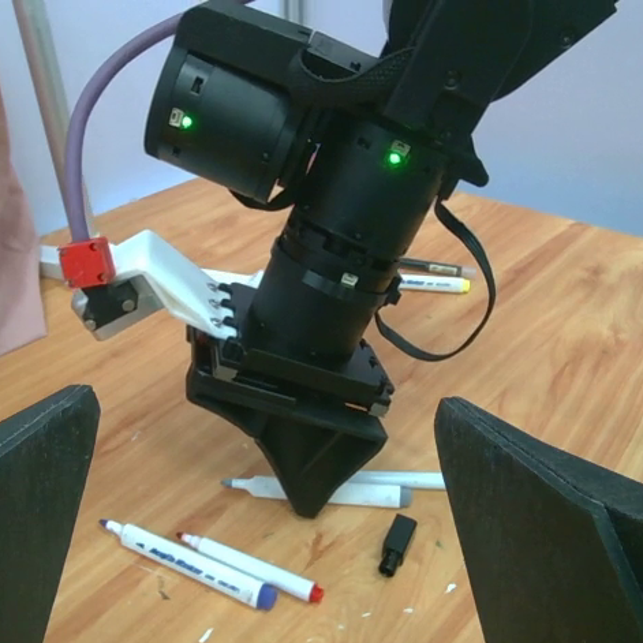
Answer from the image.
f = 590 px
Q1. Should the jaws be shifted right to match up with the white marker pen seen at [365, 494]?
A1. yes

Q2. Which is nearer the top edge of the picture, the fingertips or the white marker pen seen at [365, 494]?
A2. the fingertips

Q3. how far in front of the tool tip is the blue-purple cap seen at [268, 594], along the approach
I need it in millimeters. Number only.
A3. 7

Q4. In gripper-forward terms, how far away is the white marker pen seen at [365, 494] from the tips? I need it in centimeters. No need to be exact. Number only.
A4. 7

